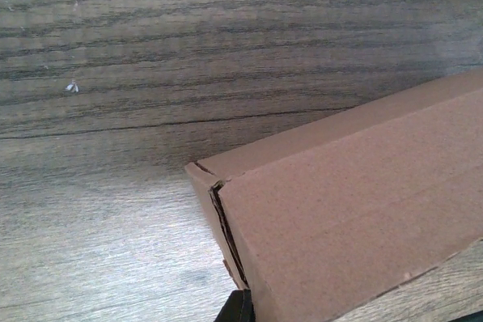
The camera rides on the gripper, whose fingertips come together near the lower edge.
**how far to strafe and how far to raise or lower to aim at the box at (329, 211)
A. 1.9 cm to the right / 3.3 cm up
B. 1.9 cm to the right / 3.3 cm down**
A

